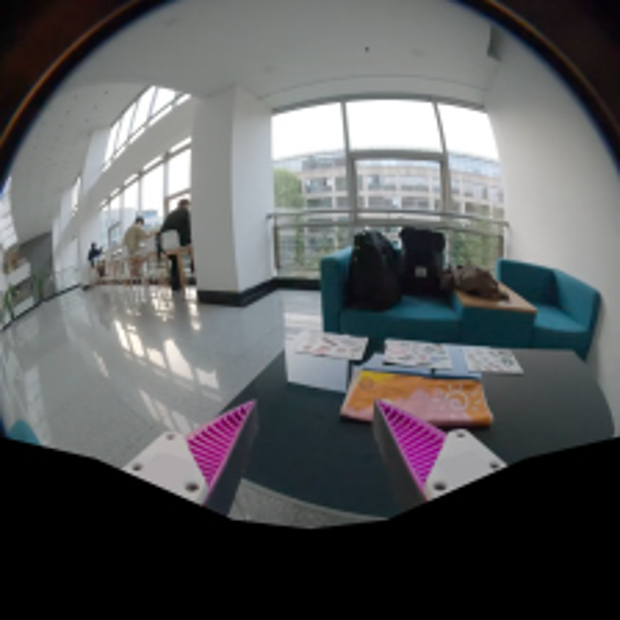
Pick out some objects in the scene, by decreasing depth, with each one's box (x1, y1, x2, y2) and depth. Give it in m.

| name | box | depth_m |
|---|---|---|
| wooden chair | [141, 235, 169, 293] | 3.806 |
| wooden chair | [161, 230, 191, 291] | 2.894 |
| black backpack | [399, 227, 446, 296] | 1.361 |
| black backpack | [346, 230, 401, 310] | 1.113 |
| brown bag | [446, 266, 509, 302] | 0.969 |
| sticker sheet | [296, 332, 368, 360] | 0.794 |
| sticker sheet | [385, 340, 451, 368] | 0.699 |
| sticker sheet | [462, 346, 523, 374] | 0.617 |
| blue folder | [360, 346, 482, 379] | 0.581 |

